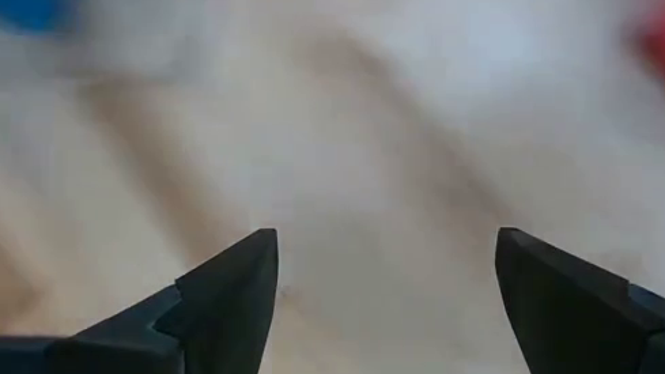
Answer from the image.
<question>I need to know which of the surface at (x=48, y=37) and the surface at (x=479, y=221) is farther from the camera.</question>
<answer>surface at (x=48, y=37)</answer>
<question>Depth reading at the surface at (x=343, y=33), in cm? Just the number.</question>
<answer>17.1</answer>
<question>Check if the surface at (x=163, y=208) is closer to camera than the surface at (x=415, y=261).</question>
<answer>No.</answer>
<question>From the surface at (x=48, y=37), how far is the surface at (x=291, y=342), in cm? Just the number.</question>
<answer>20.2</answer>
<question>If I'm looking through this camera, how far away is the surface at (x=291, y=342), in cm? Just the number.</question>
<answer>20.1</answer>
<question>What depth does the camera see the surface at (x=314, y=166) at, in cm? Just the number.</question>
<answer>18.4</answer>
